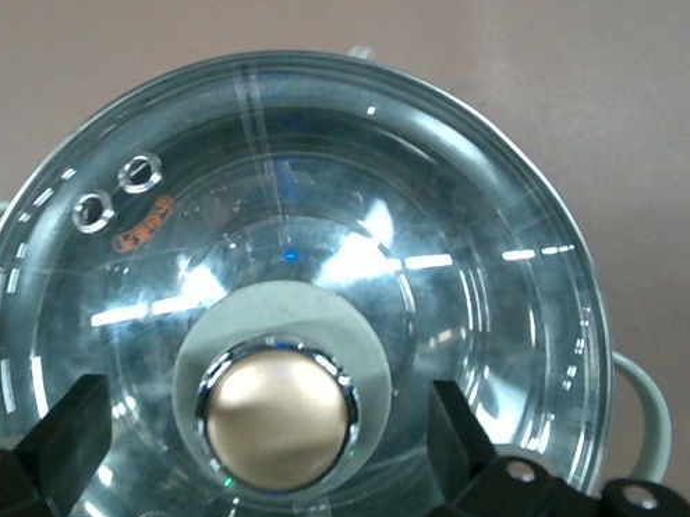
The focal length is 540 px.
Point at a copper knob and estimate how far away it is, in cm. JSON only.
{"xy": [279, 410], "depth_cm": 13.8}
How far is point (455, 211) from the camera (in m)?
0.194
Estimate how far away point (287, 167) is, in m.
0.199
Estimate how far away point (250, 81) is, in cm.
19.2
